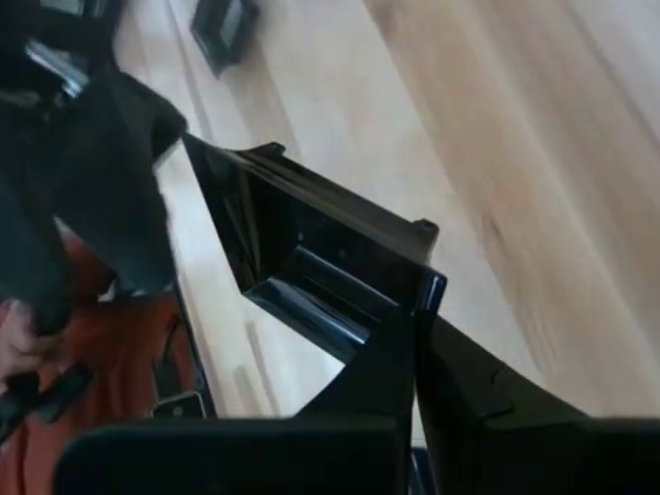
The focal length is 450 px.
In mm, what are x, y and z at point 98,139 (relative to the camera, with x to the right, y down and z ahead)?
(-77, -36, 157)

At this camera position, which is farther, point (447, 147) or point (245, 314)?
point (245, 314)

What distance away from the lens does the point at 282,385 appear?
33.4 cm

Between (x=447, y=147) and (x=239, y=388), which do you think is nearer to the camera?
(x=447, y=147)

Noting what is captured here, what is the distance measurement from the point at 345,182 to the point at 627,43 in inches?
6.03

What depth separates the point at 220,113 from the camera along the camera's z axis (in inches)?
14.46

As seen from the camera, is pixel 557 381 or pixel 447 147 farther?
pixel 447 147

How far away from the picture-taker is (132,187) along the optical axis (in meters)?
0.160

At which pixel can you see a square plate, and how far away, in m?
(322, 261), 0.125 m

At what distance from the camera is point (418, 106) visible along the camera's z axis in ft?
0.707

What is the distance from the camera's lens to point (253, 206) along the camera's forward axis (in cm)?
13.0

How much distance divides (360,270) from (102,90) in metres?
0.109

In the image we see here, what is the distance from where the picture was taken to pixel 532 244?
17.7 cm

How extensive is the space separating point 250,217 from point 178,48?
1.142 ft

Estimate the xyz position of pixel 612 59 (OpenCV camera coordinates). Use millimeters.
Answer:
(99, -66, 148)

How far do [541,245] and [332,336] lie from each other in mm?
102

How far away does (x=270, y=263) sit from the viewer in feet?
0.431

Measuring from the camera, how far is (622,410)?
155 mm
